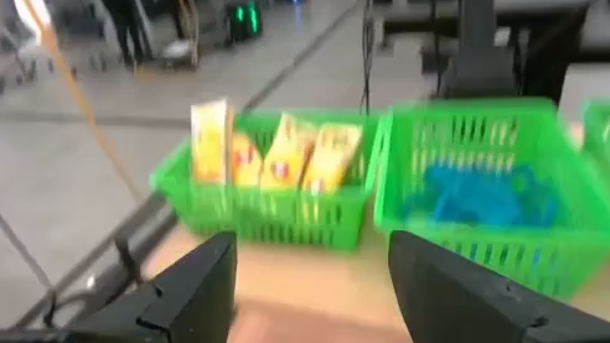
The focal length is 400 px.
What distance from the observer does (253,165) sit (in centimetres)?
31.1

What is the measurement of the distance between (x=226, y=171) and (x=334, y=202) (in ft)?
0.310

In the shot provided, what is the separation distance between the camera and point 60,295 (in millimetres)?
1596

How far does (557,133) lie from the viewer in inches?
10.51

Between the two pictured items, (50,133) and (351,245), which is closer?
(351,245)

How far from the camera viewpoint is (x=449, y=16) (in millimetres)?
851

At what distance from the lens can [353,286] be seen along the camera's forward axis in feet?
0.808

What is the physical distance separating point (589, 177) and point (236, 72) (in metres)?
3.855

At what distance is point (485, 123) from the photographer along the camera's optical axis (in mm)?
308

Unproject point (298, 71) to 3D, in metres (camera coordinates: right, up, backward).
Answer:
(-0.069, 0.909, -3.652)

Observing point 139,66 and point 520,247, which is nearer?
point 520,247

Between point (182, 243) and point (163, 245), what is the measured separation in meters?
0.015

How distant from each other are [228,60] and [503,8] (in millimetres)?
3684

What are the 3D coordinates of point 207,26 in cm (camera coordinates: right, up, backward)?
(-110.6, 163.8, -447.1)

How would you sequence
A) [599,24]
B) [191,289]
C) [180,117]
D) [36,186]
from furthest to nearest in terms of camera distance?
[180,117]
[36,186]
[599,24]
[191,289]

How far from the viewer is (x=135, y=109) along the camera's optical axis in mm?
3356

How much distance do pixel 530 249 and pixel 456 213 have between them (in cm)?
7.0

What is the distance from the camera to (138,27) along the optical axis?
164.42 inches

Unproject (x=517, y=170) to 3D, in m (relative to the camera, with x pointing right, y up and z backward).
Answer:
(0.151, 0.001, -0.296)

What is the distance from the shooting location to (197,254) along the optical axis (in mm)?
86

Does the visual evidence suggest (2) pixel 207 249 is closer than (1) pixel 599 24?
Yes

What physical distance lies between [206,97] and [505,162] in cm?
331.9

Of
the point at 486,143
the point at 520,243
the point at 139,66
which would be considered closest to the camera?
the point at 520,243
